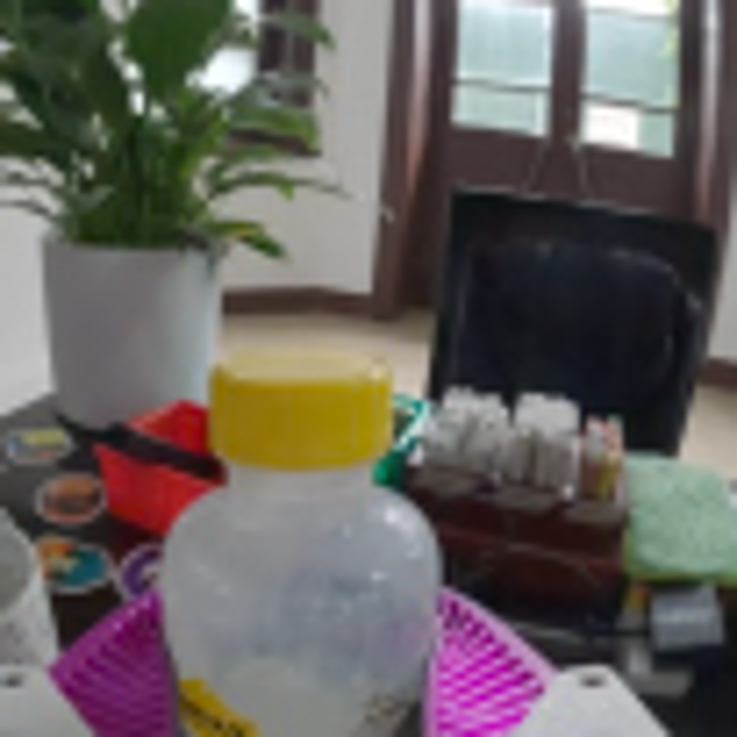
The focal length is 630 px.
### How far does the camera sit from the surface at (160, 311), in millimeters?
Depth: 464 millimeters.

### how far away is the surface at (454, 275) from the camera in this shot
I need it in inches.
It's roughly 38.6 inches from the lens.

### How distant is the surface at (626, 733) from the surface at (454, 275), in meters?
roughly 0.927 meters

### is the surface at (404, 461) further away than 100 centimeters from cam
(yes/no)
no

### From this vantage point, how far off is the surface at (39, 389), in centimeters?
About 124.1 centimeters from the camera.

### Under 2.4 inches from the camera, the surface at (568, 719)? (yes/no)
no

